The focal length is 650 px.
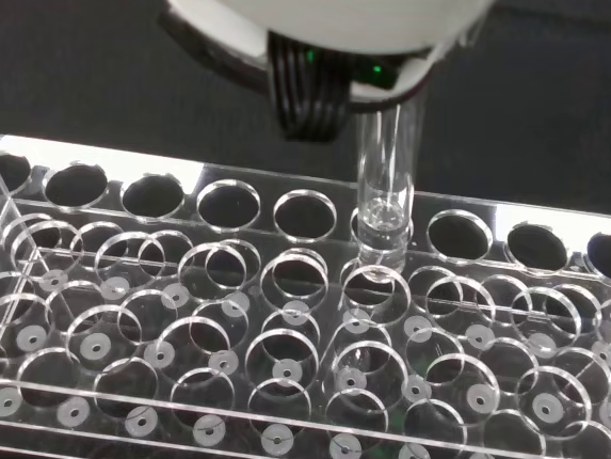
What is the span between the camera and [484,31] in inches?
14.53

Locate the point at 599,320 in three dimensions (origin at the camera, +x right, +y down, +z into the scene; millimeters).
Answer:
(117, 36, 263)

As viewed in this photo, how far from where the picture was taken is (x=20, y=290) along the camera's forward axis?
0.25 meters

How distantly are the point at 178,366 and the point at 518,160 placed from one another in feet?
0.61

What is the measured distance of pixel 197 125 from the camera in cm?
31.5

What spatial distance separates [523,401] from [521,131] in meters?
0.14

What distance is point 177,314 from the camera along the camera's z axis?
253 mm

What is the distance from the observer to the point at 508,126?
0.33 meters

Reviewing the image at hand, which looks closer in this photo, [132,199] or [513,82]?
[132,199]

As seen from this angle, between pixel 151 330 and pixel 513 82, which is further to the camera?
pixel 513 82

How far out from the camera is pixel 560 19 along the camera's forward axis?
1.242 feet

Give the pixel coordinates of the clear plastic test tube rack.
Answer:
(277, 346)

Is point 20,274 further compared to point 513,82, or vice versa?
point 513,82

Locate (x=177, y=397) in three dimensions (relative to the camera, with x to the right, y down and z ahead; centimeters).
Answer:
(-4.6, 6.0, 23.5)

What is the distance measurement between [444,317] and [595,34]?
214 millimetres

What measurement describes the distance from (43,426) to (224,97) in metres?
0.17

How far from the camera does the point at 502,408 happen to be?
0.788ft

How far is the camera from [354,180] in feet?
0.98
